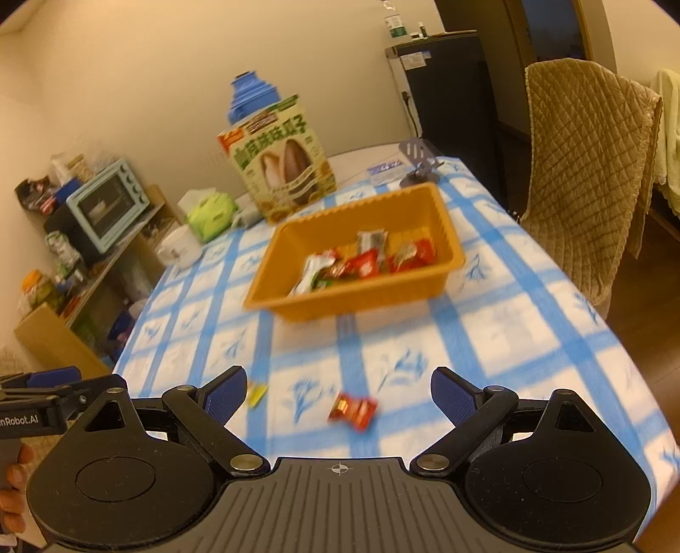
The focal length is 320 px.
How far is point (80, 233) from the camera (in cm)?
96.3
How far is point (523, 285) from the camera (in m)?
0.344
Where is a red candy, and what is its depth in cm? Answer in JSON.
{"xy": [353, 411], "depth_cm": 29.2}
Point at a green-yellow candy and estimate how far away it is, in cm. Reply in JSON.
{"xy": [256, 394], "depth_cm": 36.4}
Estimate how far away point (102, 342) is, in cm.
114.5
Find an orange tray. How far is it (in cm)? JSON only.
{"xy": [361, 298], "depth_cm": 38.3}
